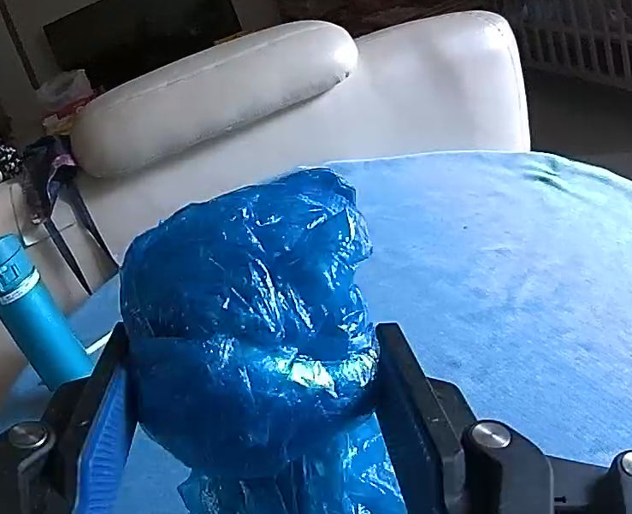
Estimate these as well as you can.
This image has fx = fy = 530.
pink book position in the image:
No pink book in this image
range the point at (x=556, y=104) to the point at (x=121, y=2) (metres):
3.673
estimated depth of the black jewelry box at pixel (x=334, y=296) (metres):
Not in the image
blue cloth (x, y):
(x=553, y=298)
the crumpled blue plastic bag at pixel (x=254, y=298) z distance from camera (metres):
0.113
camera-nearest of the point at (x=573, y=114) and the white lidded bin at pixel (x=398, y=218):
Not in the image
